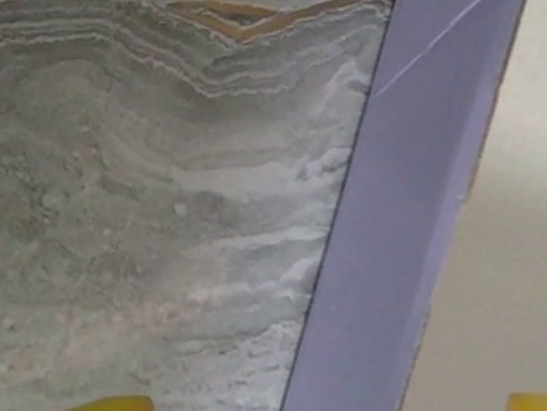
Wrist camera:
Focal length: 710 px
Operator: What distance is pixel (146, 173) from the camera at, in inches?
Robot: The camera is 5.4in from pixel (146, 173).
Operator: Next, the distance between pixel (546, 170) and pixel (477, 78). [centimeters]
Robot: I'd say 7.2cm.
